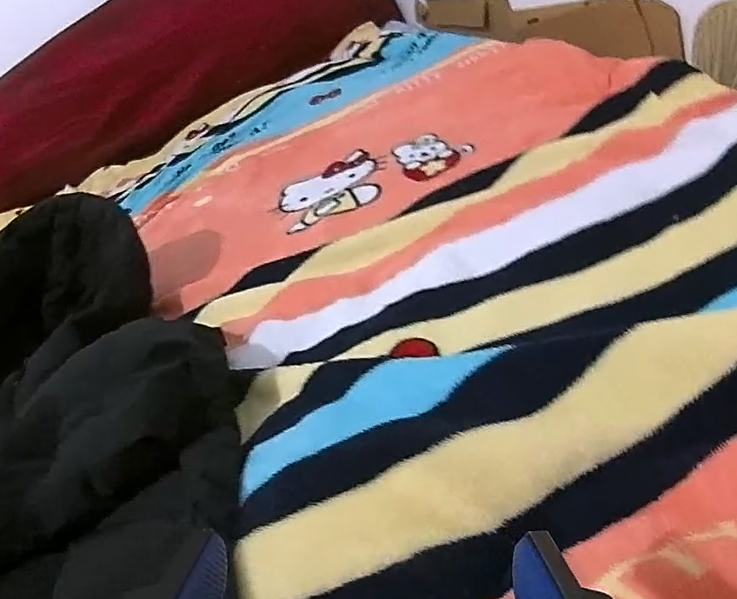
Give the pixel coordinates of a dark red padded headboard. x=176, y=52
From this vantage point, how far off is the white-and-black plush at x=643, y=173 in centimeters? not visible
